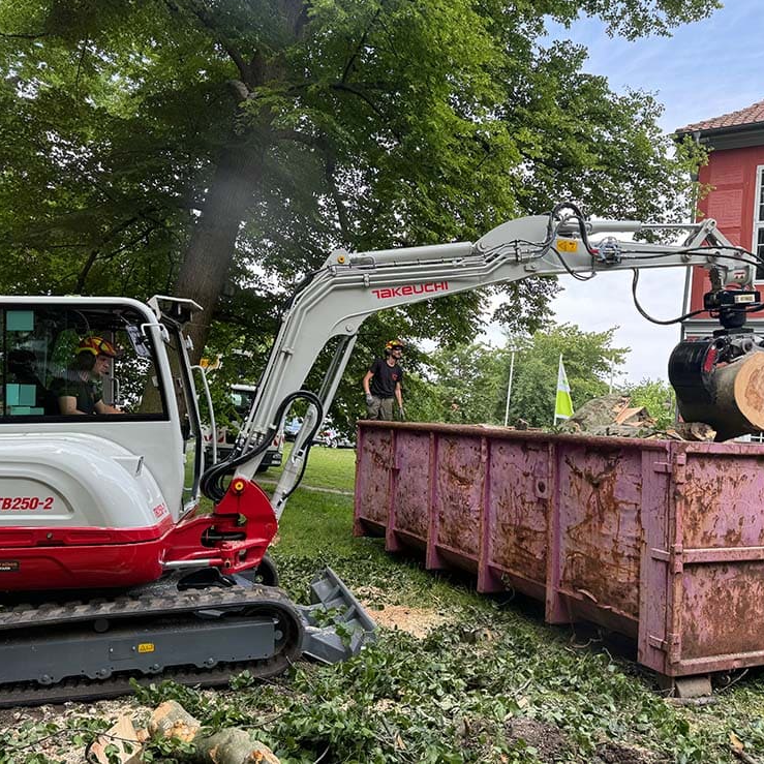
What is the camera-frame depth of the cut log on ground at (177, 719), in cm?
361.3
